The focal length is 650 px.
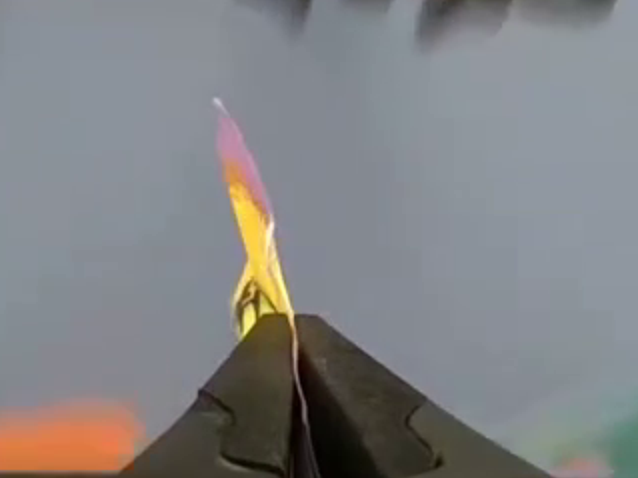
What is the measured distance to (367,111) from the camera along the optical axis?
49.5 cm

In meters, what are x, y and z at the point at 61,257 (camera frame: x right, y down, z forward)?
(-0.167, 0.012, 0.402)

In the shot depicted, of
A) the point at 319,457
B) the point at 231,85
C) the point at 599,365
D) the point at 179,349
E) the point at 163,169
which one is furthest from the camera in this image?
the point at 231,85

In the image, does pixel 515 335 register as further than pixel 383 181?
No

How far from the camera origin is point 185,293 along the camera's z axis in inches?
15.78

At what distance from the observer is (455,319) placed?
1.358ft

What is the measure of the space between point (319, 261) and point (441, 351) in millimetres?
93

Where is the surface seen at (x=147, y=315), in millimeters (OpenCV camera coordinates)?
(-106, 47, 390)

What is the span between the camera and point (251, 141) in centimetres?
46.9

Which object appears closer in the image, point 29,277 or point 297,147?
point 29,277

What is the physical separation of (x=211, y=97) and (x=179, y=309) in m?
0.178

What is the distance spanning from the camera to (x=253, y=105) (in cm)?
48.6

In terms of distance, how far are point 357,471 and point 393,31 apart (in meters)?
0.516

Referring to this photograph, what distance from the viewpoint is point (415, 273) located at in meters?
0.427

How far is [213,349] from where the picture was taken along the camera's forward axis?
0.384 meters

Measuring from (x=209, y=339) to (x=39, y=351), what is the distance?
4.00 inches

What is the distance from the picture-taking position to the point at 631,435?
389 millimetres

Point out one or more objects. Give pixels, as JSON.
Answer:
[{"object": "yellow candy packet", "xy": [253, 253]}]
